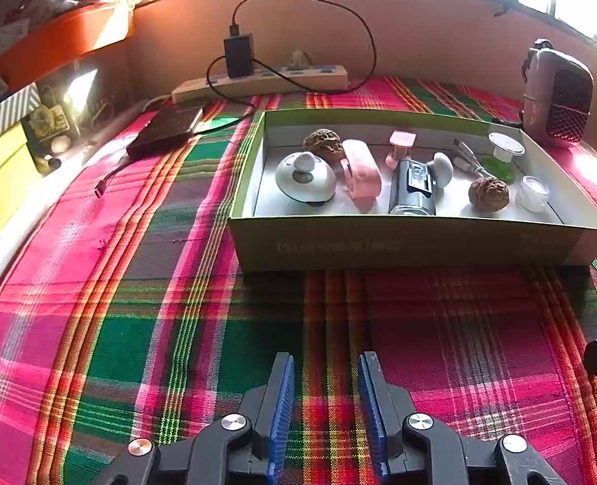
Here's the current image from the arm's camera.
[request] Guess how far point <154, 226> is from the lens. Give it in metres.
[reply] 0.203m.
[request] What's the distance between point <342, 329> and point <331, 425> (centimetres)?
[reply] 4.5cm.
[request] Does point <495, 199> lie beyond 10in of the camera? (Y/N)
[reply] N.
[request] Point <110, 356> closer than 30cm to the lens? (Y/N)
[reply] Y.
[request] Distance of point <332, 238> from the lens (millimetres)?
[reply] 145mm.
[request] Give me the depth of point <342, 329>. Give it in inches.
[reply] 5.4in.
